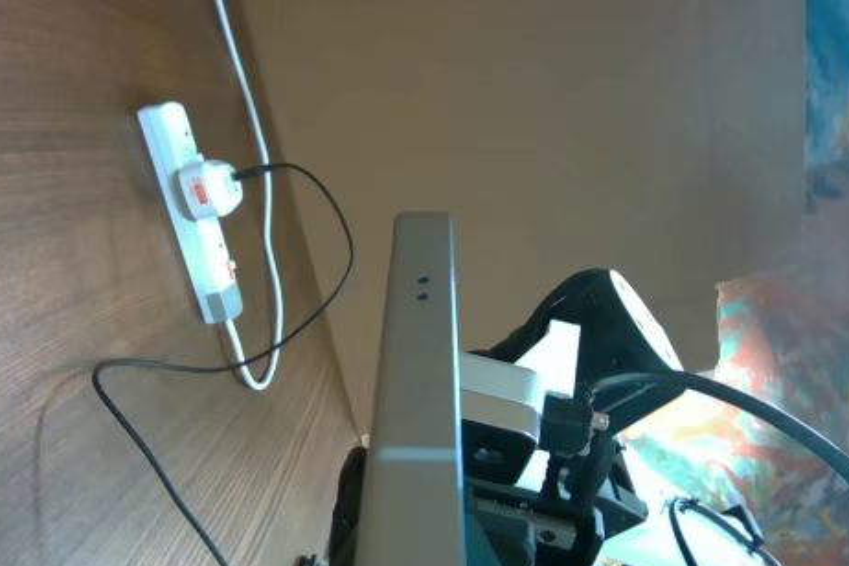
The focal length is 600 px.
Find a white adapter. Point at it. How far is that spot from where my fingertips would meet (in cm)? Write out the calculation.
Where the fingertips would meet: pixel (414, 543), depth ≈ 9.5 cm
White adapter: pixel (201, 190), depth ≈ 51.3 cm
Forward = object depth - fingertip depth = 51.3 - 9.5 = 41.8 cm
Right of the fingertips ≈ -18.8 cm
Down from the fingertips ≈ -15.6 cm
Distance = √(forward² + right² + down²) = √(41.8² + (-18.8)² + (-15.6)²) = 48.4 cm
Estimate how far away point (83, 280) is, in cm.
40.4
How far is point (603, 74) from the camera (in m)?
0.864
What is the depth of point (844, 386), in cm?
269.5
